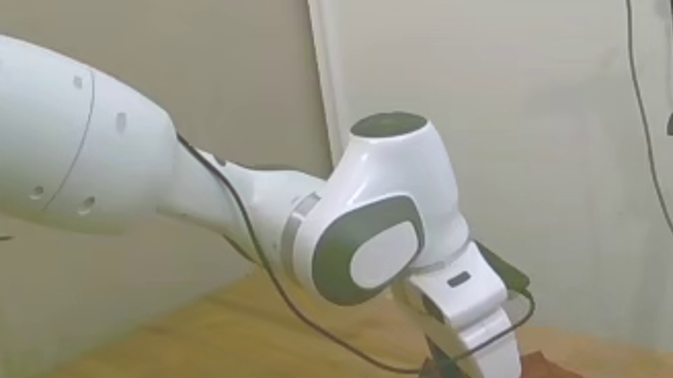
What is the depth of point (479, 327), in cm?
71.4
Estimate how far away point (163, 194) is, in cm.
54.6
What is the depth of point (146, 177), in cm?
52.0
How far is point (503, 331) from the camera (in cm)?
71.8
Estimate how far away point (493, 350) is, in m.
0.716
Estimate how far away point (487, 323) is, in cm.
71.6
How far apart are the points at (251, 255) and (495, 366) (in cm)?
24.1
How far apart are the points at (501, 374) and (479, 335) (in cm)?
4.6
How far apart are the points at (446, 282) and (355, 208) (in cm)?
12.5
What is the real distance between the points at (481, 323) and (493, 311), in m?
0.017
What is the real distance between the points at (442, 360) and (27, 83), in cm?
53.7
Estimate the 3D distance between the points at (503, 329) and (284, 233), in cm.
21.3
